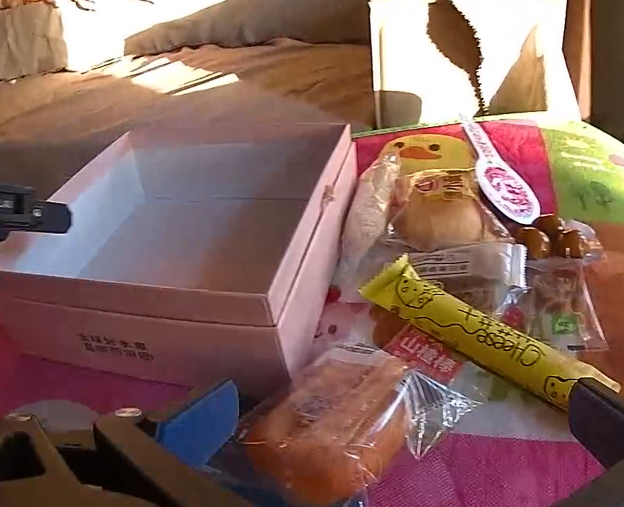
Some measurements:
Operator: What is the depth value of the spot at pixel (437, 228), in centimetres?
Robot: about 31.8 cm
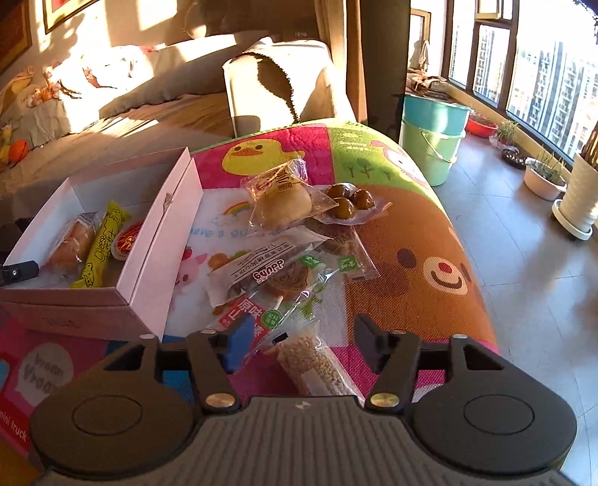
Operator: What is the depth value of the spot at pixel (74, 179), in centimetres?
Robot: about 27.4 cm
